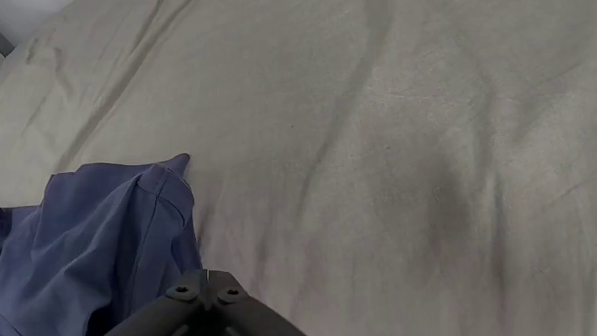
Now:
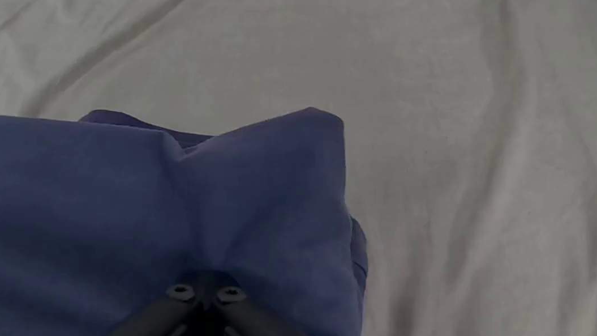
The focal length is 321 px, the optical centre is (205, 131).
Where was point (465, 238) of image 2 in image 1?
[318, 186]
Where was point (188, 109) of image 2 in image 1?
[141, 148]
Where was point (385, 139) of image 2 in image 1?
[261, 128]
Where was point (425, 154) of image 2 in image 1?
[291, 129]
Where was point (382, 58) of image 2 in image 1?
[269, 61]
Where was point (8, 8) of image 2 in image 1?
[31, 105]
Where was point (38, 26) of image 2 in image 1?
[53, 115]
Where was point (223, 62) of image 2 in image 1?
[162, 107]
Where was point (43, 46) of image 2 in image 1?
[58, 130]
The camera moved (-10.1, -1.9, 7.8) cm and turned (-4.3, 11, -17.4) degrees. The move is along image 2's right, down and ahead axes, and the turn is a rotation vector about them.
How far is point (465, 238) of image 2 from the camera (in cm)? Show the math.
Match in image 1: (318, 186)
Lens distortion: too large to triangulate
Depth ~ 11.3 cm
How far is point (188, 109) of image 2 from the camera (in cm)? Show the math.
Match in image 1: (141, 148)
Lens distortion: small
Without the rotation = (141, 148) rotated by (4.3, -11, 17.4) degrees = (76, 94)
Parallax in x = 76 - 188 = -112 px
Pixels from centre = 76 - 205 = -129 px
Depth = (focal length * move right - pixels from centre * move ahead) / parallax = (321 * (-10.1) - (-129) * 7.8) / (-112) = (-3242.1 - (-1006.2)) / (-112) = -2235.9 / (-112) = 20.0 cm
